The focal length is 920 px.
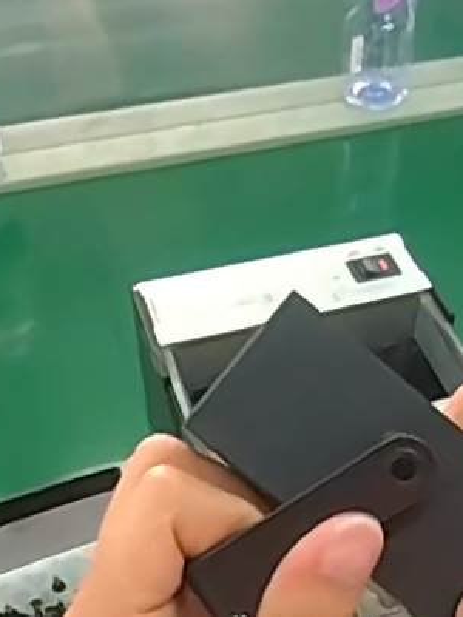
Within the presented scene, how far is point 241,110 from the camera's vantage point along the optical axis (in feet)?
2.61

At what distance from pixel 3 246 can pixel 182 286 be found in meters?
0.42

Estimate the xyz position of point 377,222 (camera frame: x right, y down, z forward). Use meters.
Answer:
(0.134, -0.077, 0.855)

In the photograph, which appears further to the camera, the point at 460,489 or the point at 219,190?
the point at 219,190

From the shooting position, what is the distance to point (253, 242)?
2.799ft

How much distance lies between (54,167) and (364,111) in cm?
26.4

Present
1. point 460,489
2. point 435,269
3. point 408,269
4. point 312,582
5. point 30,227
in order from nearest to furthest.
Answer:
point 312,582 → point 460,489 → point 408,269 → point 30,227 → point 435,269

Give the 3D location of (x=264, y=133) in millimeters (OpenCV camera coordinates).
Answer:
(29, -143, 793)

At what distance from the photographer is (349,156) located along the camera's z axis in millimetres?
831

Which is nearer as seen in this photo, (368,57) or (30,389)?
(368,57)

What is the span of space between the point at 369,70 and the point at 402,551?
0.69 m

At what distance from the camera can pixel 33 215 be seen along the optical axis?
2.520 ft

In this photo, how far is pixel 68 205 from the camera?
2.564 ft

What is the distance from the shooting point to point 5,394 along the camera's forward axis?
0.92 metres

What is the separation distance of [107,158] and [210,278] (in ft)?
1.27

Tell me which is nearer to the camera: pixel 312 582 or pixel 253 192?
pixel 312 582

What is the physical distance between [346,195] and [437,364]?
467 millimetres

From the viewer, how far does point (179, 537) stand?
0.19 meters

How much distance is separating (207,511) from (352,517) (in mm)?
32

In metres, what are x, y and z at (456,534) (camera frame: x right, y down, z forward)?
(0.052, 0.052, 0.206)

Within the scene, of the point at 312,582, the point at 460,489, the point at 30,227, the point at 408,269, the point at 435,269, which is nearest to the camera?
the point at 312,582

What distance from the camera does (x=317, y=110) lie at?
2.644 ft

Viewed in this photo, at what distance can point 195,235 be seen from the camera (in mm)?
839
